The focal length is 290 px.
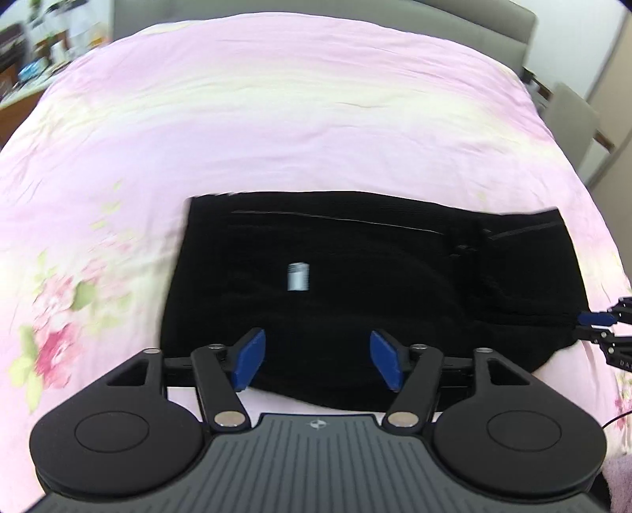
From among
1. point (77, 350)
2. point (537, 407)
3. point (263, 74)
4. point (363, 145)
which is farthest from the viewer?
point (263, 74)

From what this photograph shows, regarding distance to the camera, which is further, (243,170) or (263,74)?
(263,74)

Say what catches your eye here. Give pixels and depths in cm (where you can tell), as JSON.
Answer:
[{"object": "black pants", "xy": [356, 284]}, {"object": "pink floral bedspread", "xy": [277, 118], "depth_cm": 48.6}, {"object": "small pale label", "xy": [298, 276]}]

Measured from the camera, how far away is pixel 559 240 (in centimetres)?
42.8

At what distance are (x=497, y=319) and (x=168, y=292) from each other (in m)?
0.387

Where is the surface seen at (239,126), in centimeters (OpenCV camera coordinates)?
(-13.6, -24.1, 46.1)

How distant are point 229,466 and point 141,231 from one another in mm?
348

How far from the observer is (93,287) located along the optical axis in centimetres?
26.5

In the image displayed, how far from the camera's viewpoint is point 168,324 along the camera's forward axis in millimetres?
261

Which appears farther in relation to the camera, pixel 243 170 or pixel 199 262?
pixel 243 170

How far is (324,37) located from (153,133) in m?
0.553

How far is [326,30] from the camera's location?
0.651m

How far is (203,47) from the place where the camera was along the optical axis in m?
0.568

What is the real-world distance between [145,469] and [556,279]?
0.557 m

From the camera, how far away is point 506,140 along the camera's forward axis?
0.624 meters

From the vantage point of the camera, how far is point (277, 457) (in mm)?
50

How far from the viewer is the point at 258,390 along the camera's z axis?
0.251 metres

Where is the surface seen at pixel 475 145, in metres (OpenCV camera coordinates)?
(0.356, -0.268, 0.557)
